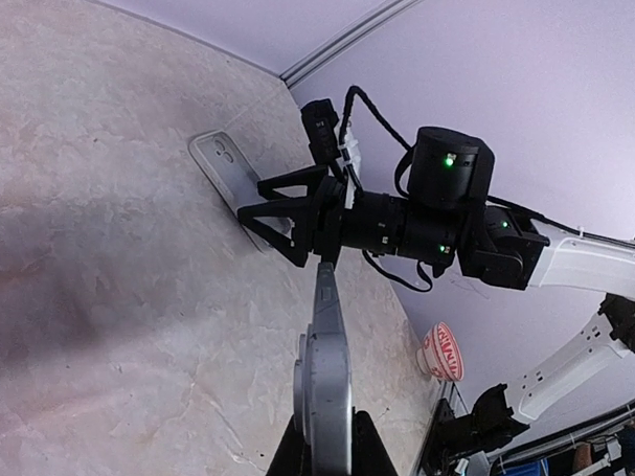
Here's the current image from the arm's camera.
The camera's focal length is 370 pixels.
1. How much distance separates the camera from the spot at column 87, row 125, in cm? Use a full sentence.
The spot at column 87, row 125 lies at roughly 26.6 cm from the camera.
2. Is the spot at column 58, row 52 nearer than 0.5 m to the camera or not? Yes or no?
Yes.
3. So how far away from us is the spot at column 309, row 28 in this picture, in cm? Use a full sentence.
In camera coordinates, the spot at column 309, row 28 has a depth of 66.6 cm.
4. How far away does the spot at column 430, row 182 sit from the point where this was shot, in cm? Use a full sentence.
The spot at column 430, row 182 appears at a camera distance of 30.0 cm.
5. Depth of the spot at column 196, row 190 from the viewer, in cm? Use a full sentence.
From the viewpoint of this photo, the spot at column 196, row 190 is 35.3 cm away.
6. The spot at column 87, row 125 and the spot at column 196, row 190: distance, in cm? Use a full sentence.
The actual distance between the spot at column 87, row 125 and the spot at column 196, row 190 is close to 12.7 cm.
